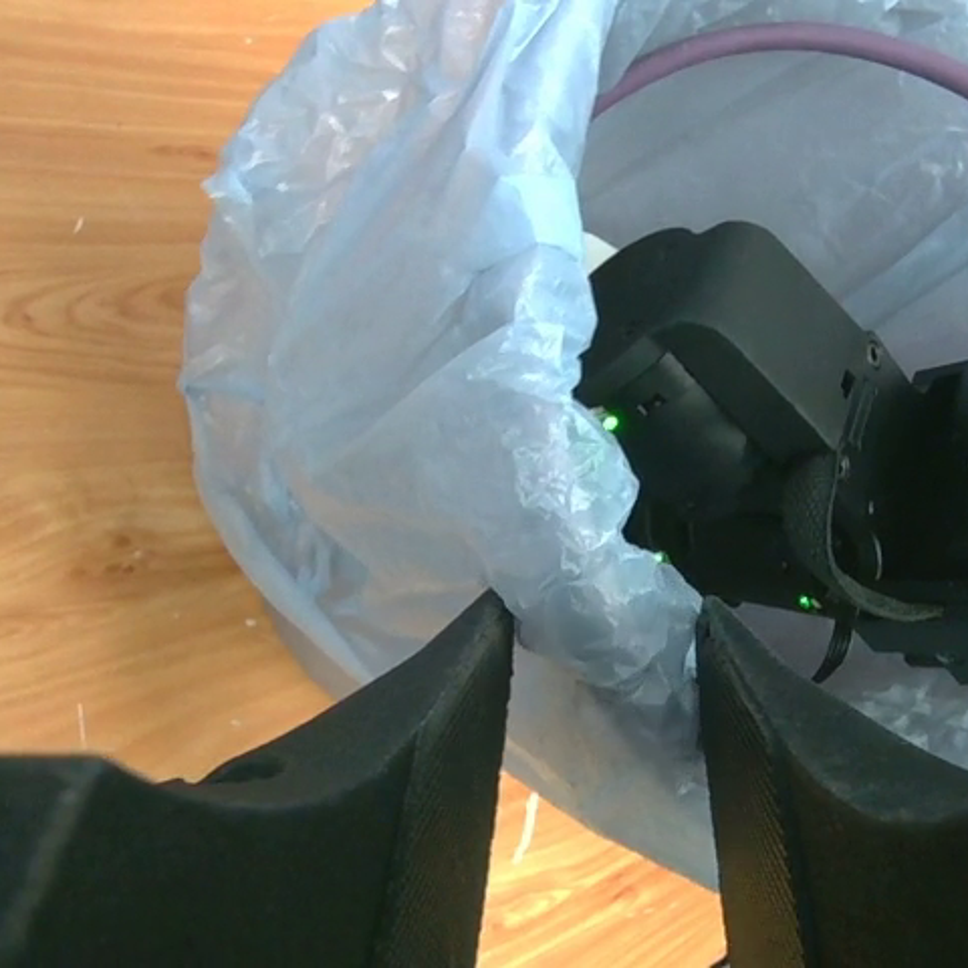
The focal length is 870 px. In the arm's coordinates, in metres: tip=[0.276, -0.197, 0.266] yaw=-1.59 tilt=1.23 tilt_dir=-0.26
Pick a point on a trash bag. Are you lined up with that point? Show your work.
Trash bag: at (418, 482)
Going straight down, the gripper lands at: (244, 676)
Offset right in the picture ≈ -0.030 m (measured parallel to the ground, though from here the point appears right of the landing spot)
Offset up in the picture ≈ 0.017 m
Picture right, in the arm's axes = (cos(yaw), sin(yaw)) = (cos(-1.59), sin(-1.59)) = (-0.019, -1.000)
Picture up, in the arm's axes = (-sin(yaw), cos(yaw)) = (1.000, -0.019)
Move = offset right × picture right + offset up × picture up = -0.030 × (-0.019, -1.000) + 0.017 × (1.000, -0.019) = (0.018, 0.030) m
Target = tip + move = (0.276, -0.197) + (0.018, 0.030) = (0.294, -0.167) m
Distance to move = √(0.018² + 0.030²) = 0.035 m
Lined up (within 0.02 m)? 0.035 ≥ 0.02, so no
